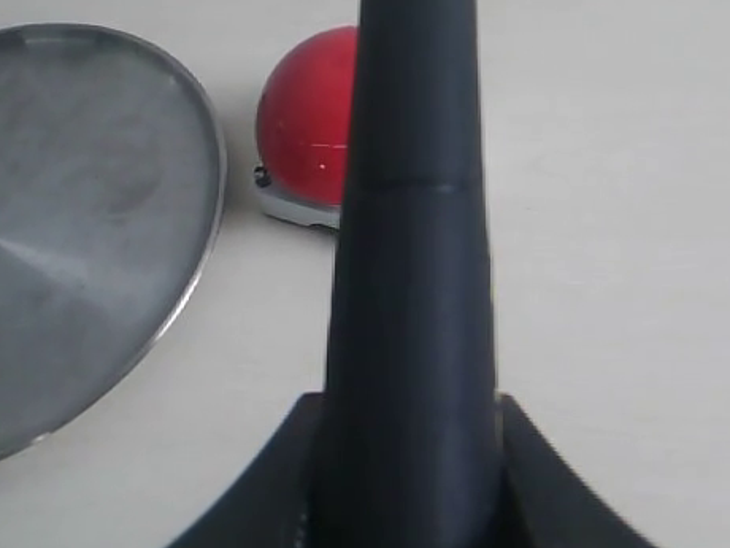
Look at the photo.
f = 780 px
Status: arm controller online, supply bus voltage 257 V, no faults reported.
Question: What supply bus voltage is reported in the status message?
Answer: 257 V

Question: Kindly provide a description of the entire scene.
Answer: A long, dark part of the gripper extends vertically through the middle of the view and partly hides a glossy red dome on a light grey base. A round grey metallic plate is partly visible at the left edge. The pale surface on the right side is empty.

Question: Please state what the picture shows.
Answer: The picture shows a dark gripper part in front of a red dome-shaped object, with a round grey metallic plate to the left, on a pale surface.

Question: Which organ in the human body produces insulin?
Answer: The pancreas

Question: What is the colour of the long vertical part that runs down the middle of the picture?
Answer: It is very dark, close to black.

Question: Verify: the plate @ (42,196) has smaller depth from the camera than the button @ (302,118). Return a boolean.
Answer: false

